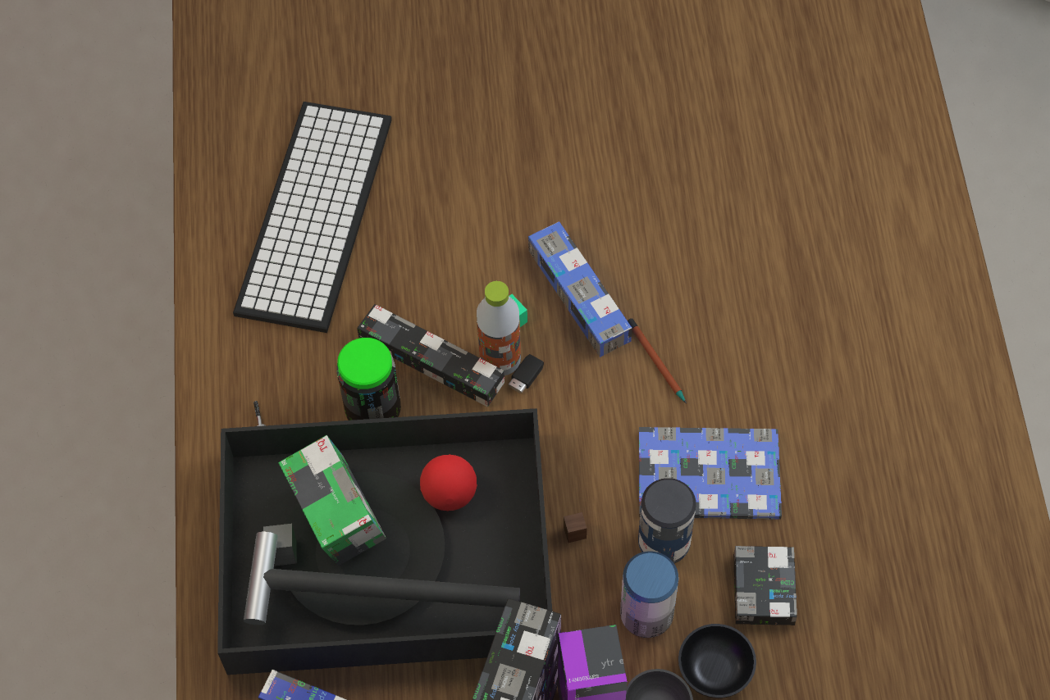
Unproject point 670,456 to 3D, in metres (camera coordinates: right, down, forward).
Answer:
(0.187, 0.136, 2.488)

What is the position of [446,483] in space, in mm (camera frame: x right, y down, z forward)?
(-97, 166, 2407)

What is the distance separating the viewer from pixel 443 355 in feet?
8.33

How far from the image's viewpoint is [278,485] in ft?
8.15

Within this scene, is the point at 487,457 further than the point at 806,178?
No

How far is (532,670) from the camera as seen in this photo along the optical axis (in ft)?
7.04

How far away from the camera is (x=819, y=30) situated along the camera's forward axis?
2.83 m

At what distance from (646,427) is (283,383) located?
48.3 centimetres

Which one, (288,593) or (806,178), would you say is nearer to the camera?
(288,593)

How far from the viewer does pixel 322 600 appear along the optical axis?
2393mm

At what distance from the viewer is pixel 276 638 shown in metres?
2.38

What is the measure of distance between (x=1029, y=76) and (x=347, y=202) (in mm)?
1743

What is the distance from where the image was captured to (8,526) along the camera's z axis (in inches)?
134.00

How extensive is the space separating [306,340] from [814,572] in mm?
736

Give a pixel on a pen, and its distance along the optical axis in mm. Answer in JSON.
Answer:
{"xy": [656, 359], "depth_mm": 2559}

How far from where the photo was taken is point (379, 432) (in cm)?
247.0

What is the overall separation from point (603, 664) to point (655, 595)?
0.15 m

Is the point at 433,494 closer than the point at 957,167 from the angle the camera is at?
Yes

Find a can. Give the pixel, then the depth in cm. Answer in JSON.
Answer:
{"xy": [649, 594], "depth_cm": 227.6}
